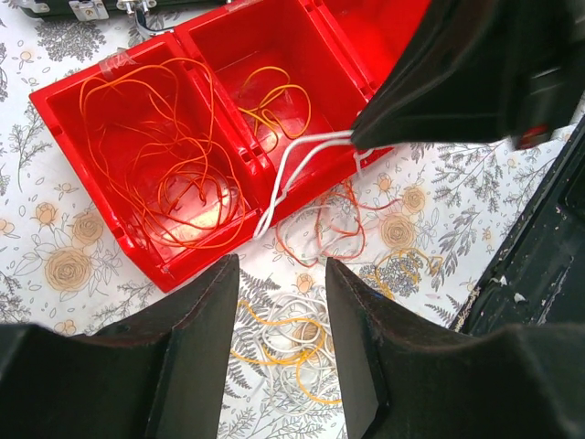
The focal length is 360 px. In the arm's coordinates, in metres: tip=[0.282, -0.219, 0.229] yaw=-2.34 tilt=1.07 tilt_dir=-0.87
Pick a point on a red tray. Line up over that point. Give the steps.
Red tray: pixel (297, 36)
Where the gripper would land: (243, 278)
Gap right in the picture ≈ 0.039 m
Gap up in the picture ≈ 0.229 m
Picture right, in the arm's axes = (cos(yaw), sin(yaw)) = (cos(-2.34), sin(-2.34)) = (-0.696, -0.718)
Picture up, in the arm's axes = (-sin(yaw), cos(yaw)) = (0.718, -0.696)
Move = gap right · picture right + gap up · picture up = 0.039 · (-0.696, -0.718) + 0.229 · (0.718, -0.696) = (0.137, -0.187) m
Target = tip + move = (0.282, -0.219) + (0.137, -0.187) = (0.419, -0.406) m
Length of the move = √(0.137² + (-0.187)²) = 0.232 m
Lined up before the move (within 0.02 m)? 0.232 ≥ 0.02, so no
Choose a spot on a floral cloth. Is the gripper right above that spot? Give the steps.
Floral cloth: pixel (68, 279)
Where the gripper would land: (243, 278)
Gap right in the picture ≈ -0.160 m
Gap up in the picture ≈ -0.004 m
Picture right, in the arm's axes = (cos(yaw), sin(yaw)) = (cos(-2.34), sin(-2.34)) = (-0.696, -0.718)
Picture up, in the arm's axes = (-sin(yaw), cos(yaw)) = (0.718, -0.696)
Move = gap right · picture right + gap up · picture up = -0.160 · (-0.696, -0.718) + (-0.004) · (0.718, -0.696) = (0.108, 0.118) m
Target = tip + move = (0.282, -0.219) + (0.108, 0.118) = (0.390, -0.101) m
Length of the move = √(0.108² + 0.118²) = 0.160 m
Lined up (within 0.02 m)? 0.160 ≥ 0.02, so no
